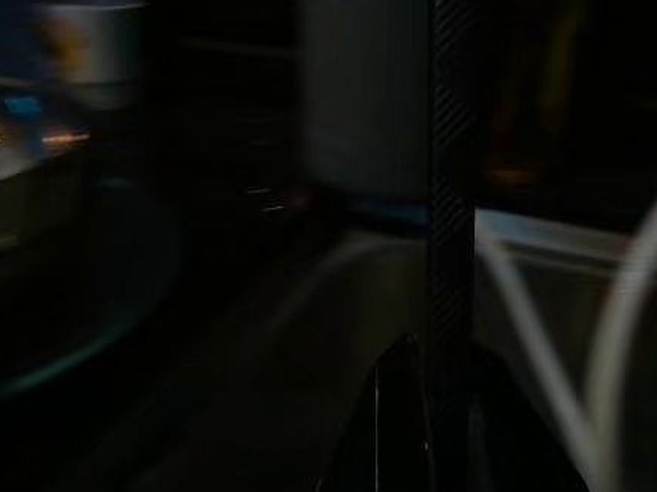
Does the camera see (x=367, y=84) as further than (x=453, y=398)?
Yes

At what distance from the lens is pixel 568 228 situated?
1.299 feet

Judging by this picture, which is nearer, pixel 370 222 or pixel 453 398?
pixel 453 398

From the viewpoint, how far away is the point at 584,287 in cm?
38.6

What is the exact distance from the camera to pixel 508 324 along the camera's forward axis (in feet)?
1.299

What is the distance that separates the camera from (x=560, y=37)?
37.1cm

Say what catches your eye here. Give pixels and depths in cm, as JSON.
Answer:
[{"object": "thin black chopstick", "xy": [449, 132], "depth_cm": 7.2}]

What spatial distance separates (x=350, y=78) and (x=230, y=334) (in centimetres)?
16.8

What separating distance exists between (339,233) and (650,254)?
0.196 meters

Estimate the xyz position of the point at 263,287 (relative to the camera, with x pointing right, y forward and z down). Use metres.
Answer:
(-0.033, 0.322, 0.021)

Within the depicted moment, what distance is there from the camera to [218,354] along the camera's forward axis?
27.4cm

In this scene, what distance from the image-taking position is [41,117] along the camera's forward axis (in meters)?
0.250

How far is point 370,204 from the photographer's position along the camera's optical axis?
0.420 meters

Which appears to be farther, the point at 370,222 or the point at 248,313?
the point at 370,222

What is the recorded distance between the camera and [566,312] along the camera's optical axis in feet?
1.285

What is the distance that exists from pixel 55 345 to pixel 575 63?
1.115ft

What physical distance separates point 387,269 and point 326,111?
107mm

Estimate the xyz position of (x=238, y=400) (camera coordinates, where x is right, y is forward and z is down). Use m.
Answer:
(-0.041, 0.280, 0.070)
